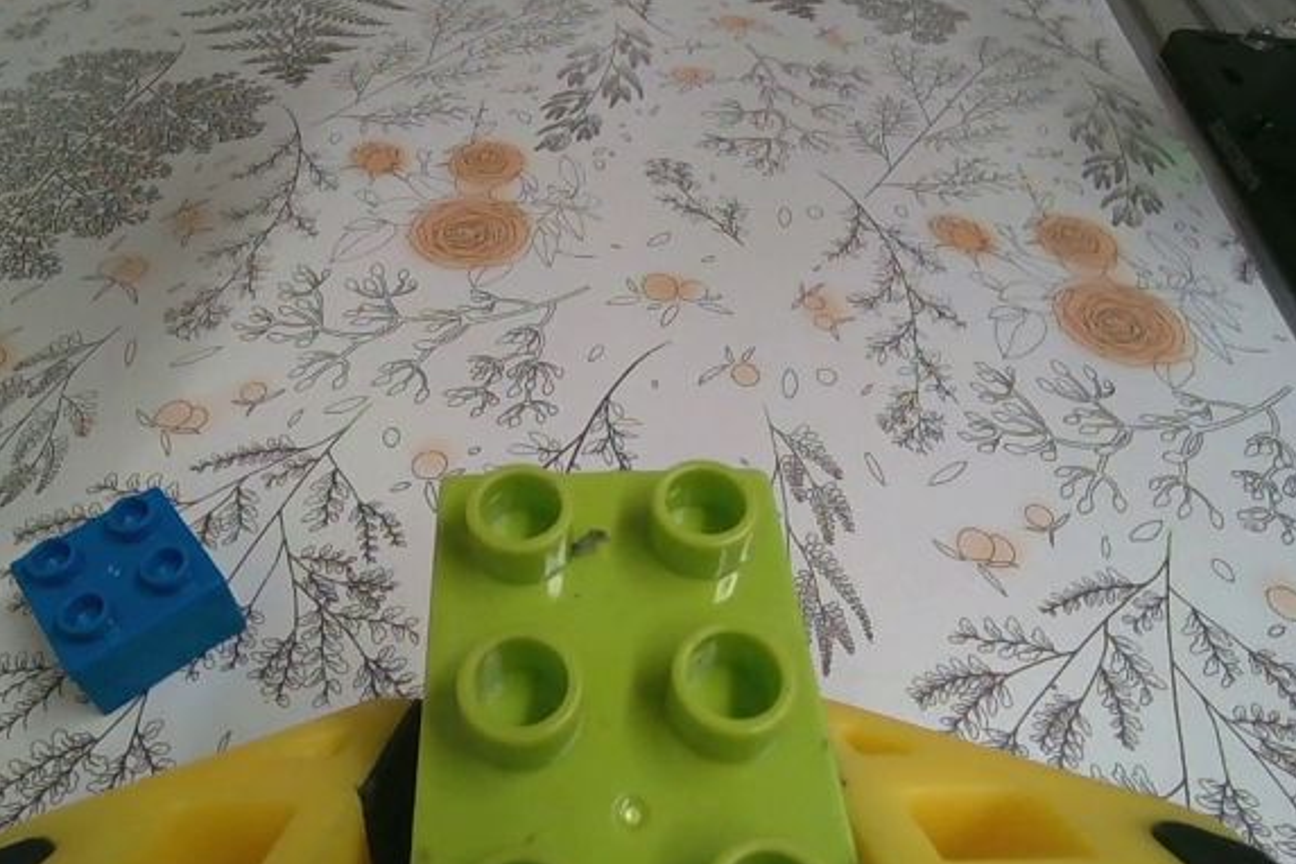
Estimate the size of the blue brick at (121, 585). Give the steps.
Real size: about 3.6 cm
Opposite edges: (86, 524), (172, 673)
Size in the image = sqrt((172 - 86)^2 + (673 - 524)^2) = 172 px
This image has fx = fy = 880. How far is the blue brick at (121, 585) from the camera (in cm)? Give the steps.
Distance from the camera = focal length * real size / size in the image = 880 * 3.6 / 172 = 18.4 cm
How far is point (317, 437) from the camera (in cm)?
22.4
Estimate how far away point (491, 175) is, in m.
0.31
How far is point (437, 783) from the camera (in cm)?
6.5
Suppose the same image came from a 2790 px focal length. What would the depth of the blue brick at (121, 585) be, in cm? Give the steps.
Distance from the camera = focal length * real size / size in the image = 2790 * 3.6 / 172 = 58.4 cm
